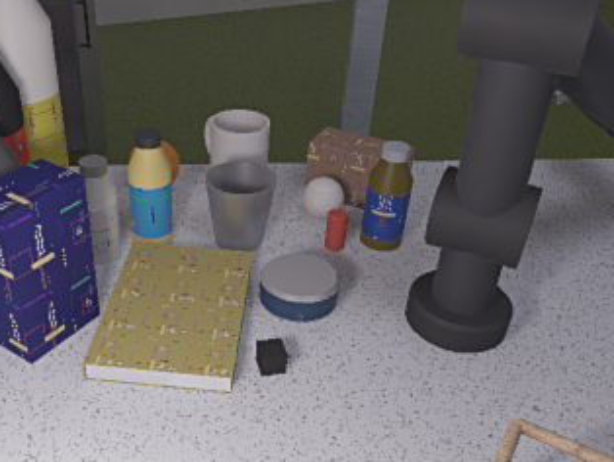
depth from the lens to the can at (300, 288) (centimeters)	71.3
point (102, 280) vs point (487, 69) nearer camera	point (487, 69)
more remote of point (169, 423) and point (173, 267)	point (173, 267)
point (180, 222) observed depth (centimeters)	86.7
